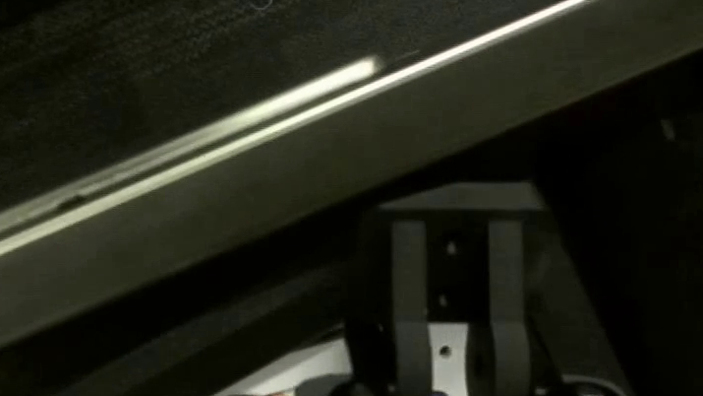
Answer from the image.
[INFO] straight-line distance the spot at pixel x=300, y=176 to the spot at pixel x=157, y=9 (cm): 76.5
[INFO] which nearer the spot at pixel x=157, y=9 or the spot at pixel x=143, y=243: spot at pixel x=143, y=243
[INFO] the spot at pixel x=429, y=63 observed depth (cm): 13.4
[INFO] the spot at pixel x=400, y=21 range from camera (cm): 88.2
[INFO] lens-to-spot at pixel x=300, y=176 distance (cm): 13.2
